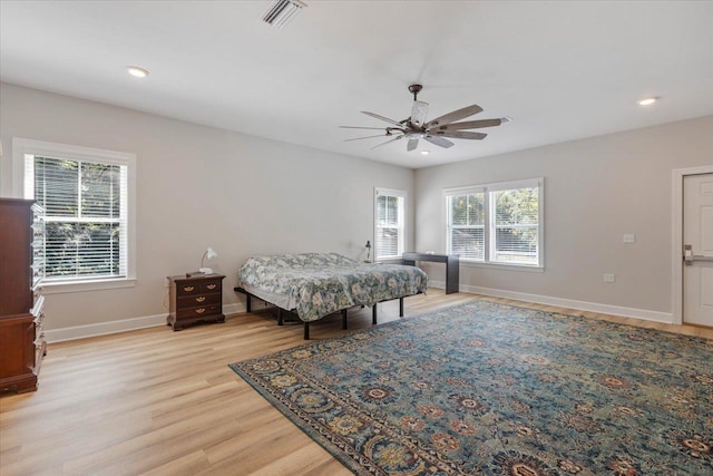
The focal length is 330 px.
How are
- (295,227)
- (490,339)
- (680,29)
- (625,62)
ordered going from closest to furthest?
(680,29) < (625,62) < (490,339) < (295,227)

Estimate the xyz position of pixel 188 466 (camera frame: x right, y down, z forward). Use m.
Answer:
(-0.88, 1.20, 1.72)

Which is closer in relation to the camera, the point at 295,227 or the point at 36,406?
the point at 36,406

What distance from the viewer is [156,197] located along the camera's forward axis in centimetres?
432

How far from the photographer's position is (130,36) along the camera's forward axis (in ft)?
8.45

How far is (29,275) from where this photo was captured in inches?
103

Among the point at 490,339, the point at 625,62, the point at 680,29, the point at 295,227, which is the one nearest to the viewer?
the point at 680,29

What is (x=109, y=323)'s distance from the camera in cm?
398

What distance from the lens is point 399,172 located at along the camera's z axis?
7461 millimetres

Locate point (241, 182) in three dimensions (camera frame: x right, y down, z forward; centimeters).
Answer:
(-180, -87, 509)

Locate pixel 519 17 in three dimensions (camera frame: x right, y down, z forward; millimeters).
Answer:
(1149, -1553, 2299)

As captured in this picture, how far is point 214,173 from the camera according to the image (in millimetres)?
4816

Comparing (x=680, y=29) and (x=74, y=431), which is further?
(x=680, y=29)

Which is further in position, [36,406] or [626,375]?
[626,375]

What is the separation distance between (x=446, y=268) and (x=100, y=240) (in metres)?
5.75

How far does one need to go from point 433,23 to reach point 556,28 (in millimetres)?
923

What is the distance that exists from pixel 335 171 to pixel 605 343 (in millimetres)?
4812

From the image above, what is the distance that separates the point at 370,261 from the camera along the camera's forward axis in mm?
6566

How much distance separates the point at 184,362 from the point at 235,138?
3343 mm

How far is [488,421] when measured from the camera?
6.98 feet

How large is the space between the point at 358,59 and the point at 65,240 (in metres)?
3.85

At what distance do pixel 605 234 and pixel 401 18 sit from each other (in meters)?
4.76

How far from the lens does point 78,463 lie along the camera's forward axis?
5.71 feet
